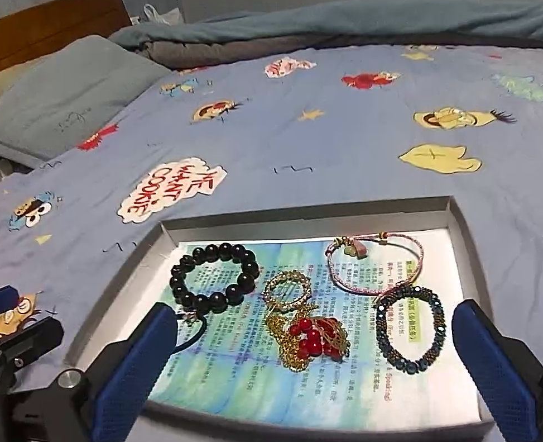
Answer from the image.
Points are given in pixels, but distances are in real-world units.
How long would a straight line from the spot at [411, 124] to the spot at [76, 44] be?
Answer: 1226 mm.
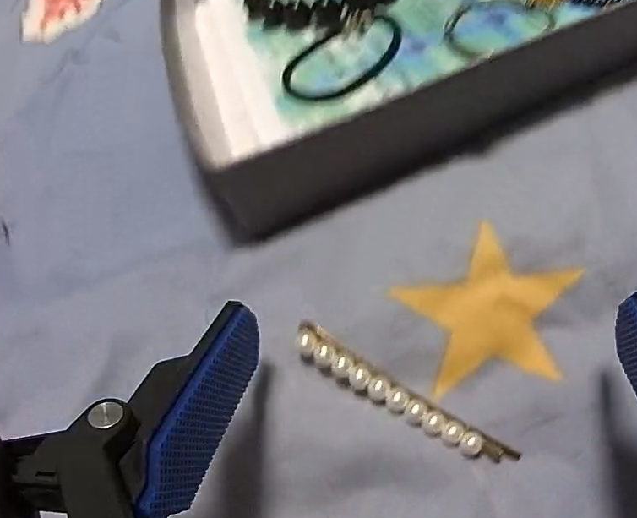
How long would a straight line from the spot at [183, 57] to the spot at [425, 505] be?
Answer: 194 mm.
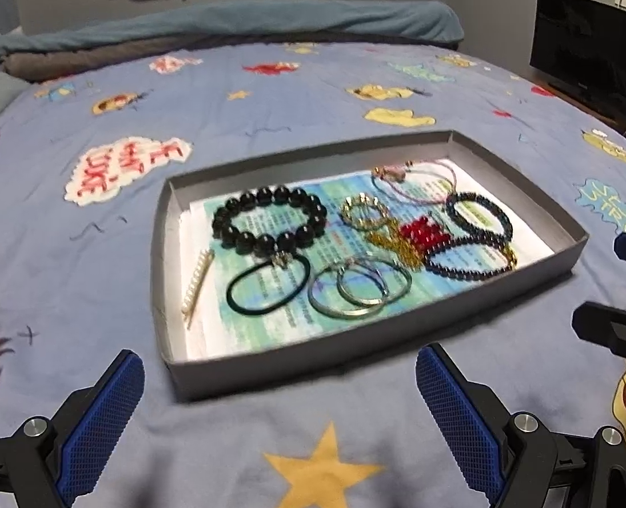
How long would a straight line from the spot at [270, 70] to the spot at [128, 488] be?
Answer: 763 mm.
